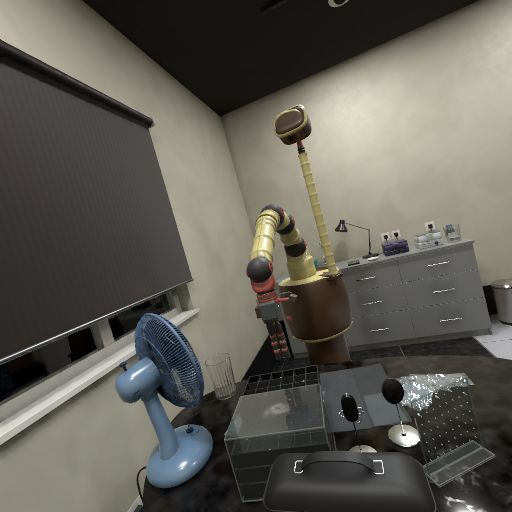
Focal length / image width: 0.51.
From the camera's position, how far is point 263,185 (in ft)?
10.512

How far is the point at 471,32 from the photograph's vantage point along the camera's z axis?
247.1cm

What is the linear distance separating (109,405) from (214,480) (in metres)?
0.603

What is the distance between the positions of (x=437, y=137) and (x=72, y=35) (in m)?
2.967

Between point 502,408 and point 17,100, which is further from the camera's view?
point 17,100

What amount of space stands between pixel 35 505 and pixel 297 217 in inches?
112.07

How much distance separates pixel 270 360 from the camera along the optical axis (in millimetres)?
2836

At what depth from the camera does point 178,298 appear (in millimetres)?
1814

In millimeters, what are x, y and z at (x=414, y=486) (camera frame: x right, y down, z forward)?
(234, 341, 405)

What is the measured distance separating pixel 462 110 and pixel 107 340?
3.409m

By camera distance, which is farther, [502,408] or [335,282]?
[335,282]

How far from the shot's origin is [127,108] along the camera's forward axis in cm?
151.8

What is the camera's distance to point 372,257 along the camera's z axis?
8.724 feet

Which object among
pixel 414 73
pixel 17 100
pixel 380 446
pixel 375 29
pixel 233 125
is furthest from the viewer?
pixel 233 125

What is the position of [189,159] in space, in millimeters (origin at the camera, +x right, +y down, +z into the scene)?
(-544, -790, 2242)

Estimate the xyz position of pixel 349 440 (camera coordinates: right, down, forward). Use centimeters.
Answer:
(24.7, 48.7, 72.3)

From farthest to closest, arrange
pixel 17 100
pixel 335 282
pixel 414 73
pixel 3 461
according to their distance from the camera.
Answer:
pixel 414 73
pixel 335 282
pixel 17 100
pixel 3 461

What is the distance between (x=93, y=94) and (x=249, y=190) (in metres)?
2.070

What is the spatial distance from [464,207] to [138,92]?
299.1 centimetres

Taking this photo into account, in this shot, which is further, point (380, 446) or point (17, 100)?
point (17, 100)

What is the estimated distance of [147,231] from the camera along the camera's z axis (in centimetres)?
149.6

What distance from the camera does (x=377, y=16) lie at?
227.2 cm

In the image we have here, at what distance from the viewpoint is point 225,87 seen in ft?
8.800
